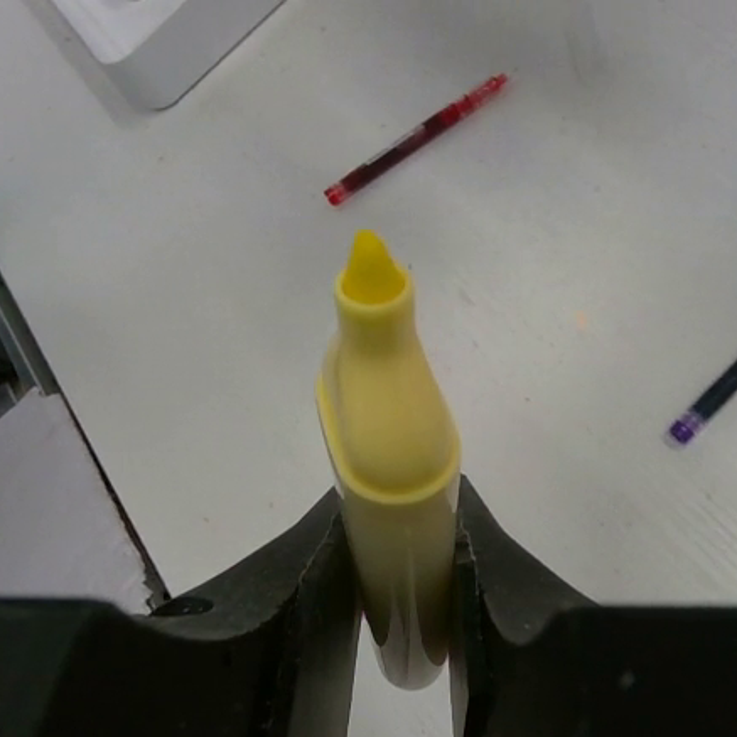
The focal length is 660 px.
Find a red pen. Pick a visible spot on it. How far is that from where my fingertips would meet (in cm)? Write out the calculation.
Where the fingertips would meet: pixel (407, 488), depth ≈ 14.9 cm
Red pen: pixel (471, 102), depth ≈ 35.2 cm
Ahead = object depth − fingertip depth = 35.2 − 14.9 = 20.3 cm
Right of the fingertips ≈ 2.5 cm
Down from the fingertips ≈ -18.4 cm
Distance = √(ahead² + right² + down²) = √(20.3² + 2.5² + (-18.4)²) = 27.5 cm
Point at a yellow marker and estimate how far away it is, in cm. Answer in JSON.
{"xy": [385, 414], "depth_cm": 6.6}
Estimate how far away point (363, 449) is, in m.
0.068
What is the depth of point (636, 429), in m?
0.282
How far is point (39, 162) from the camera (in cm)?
46.2
